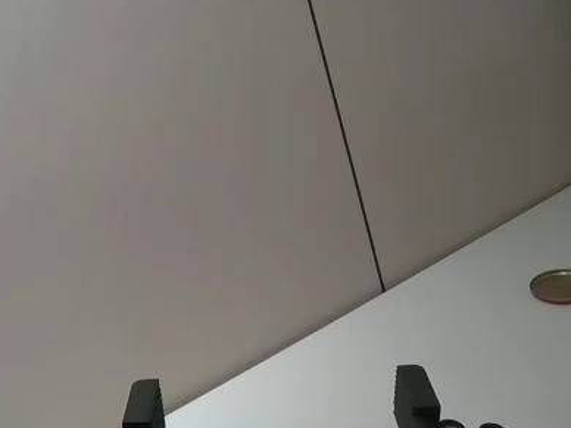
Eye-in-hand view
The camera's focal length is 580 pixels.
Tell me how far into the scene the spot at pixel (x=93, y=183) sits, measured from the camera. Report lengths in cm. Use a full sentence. The spot at pixel (x=93, y=183) sits 50.3cm from the camera.
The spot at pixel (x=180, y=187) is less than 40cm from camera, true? Nope
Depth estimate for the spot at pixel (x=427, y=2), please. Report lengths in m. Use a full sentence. The spot at pixel (x=427, y=2) sits 0.662m from the camera.
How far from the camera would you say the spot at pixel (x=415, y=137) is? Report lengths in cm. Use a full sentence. The spot at pixel (x=415, y=137) appears at a camera distance of 68.2cm.
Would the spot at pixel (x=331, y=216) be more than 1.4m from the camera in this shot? Nope
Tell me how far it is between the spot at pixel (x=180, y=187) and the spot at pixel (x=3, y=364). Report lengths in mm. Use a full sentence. The estimated distance from the spot at pixel (x=3, y=364) to the spot at pixel (x=180, y=187) is 218mm.
